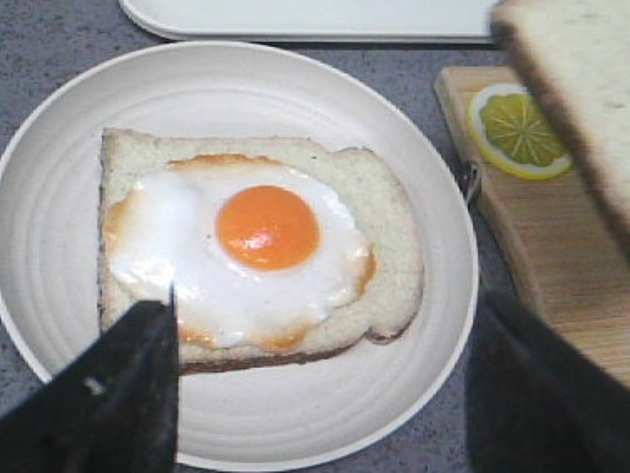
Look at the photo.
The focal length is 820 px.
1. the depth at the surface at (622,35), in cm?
23.8
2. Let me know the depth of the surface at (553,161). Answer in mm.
401
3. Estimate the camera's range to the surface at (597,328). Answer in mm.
359
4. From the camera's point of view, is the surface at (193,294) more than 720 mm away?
no
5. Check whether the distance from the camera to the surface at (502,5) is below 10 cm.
no
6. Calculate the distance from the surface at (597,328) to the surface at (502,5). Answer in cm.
16.9
